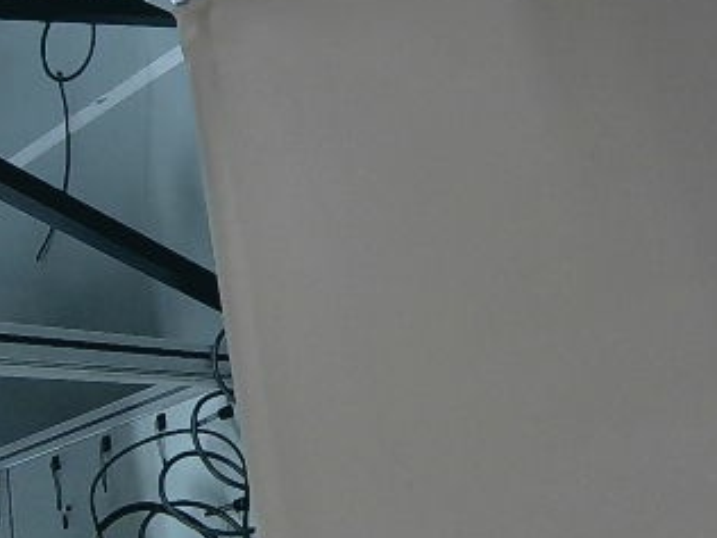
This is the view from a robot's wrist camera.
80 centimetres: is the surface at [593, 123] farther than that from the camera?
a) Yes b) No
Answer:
b)
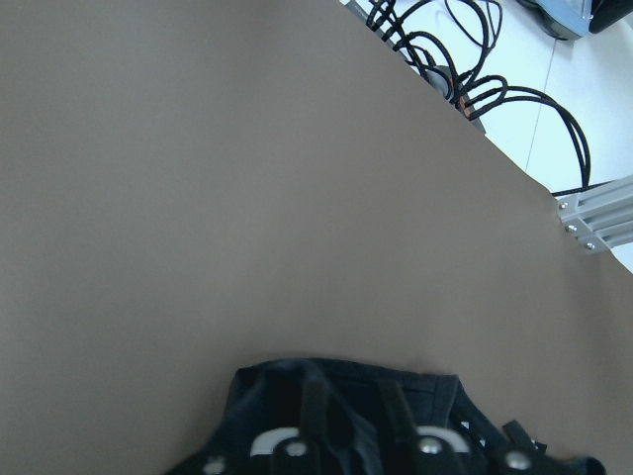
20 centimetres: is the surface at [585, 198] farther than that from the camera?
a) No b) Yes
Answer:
b)
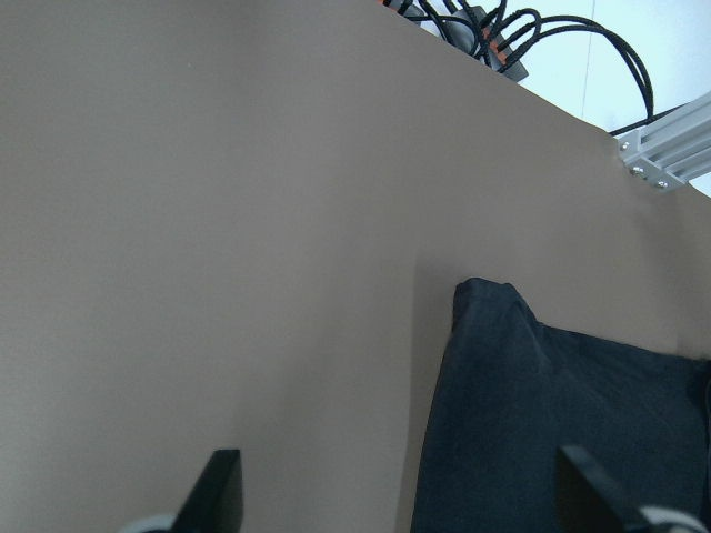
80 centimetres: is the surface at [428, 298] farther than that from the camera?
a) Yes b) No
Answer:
b)
